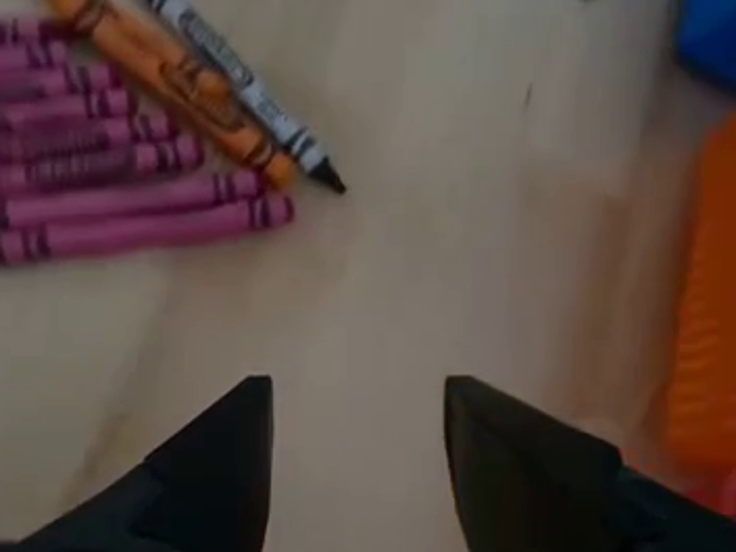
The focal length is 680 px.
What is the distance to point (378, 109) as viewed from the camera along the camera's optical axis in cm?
22.5

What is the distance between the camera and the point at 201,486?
6.7 cm

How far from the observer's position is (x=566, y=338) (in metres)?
0.230

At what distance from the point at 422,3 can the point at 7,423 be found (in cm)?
19.1

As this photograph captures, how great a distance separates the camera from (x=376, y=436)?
19.7cm

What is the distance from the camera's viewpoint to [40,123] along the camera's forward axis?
0.583 ft

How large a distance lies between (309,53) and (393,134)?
3.8 cm

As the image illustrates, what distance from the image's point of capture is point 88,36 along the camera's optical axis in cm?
18.9

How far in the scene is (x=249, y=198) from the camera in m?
0.196

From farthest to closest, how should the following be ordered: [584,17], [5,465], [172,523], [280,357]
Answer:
[584,17]
[280,357]
[5,465]
[172,523]

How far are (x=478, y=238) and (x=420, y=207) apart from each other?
0.022 m

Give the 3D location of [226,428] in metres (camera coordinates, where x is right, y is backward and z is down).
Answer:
(-0.018, -0.083, 0.019)

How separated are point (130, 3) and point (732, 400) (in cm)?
21.3

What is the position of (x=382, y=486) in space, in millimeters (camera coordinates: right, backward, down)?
(4, -195, 61)

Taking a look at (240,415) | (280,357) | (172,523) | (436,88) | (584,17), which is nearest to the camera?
(172,523)

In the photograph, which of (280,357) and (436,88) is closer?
(280,357)

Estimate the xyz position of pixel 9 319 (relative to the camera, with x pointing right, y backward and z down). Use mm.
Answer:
(-94, -168, 11)

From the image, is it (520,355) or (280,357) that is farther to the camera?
(520,355)

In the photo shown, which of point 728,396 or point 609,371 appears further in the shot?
point 609,371

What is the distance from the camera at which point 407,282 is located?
0.213 metres

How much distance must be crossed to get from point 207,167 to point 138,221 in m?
0.029

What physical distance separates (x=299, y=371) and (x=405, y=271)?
0.047 metres

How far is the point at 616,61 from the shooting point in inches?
10.63
